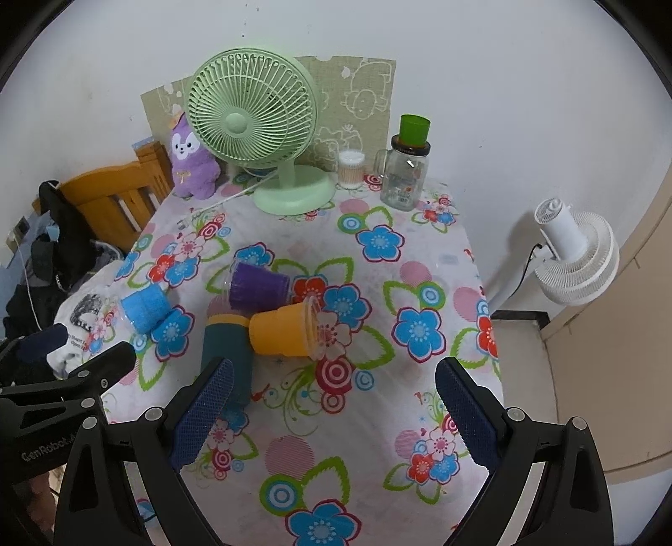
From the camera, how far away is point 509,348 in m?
1.08

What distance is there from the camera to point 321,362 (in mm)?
325

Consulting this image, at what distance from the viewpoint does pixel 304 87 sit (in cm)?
26.2

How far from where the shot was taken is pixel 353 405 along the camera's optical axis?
0.960 ft

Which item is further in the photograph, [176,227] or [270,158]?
[176,227]

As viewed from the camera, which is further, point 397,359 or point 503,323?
point 503,323

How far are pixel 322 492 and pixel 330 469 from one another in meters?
0.03

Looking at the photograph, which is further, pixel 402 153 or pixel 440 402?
pixel 402 153

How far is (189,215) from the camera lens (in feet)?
1.65

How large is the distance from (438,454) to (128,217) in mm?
1102

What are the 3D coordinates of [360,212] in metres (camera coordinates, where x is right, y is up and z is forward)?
(0.053, 0.146, 0.491)

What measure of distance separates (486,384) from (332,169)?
0.55 metres

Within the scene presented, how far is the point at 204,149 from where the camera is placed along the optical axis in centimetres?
45.7

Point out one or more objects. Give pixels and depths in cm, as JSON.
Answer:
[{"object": "orange cup", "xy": [282, 332], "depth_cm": 28.5}]

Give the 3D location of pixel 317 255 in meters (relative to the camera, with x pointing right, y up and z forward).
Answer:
(-0.027, 0.053, 0.429)

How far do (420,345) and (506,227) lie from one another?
0.59 metres

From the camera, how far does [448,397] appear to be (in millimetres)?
96

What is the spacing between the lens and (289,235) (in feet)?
1.49
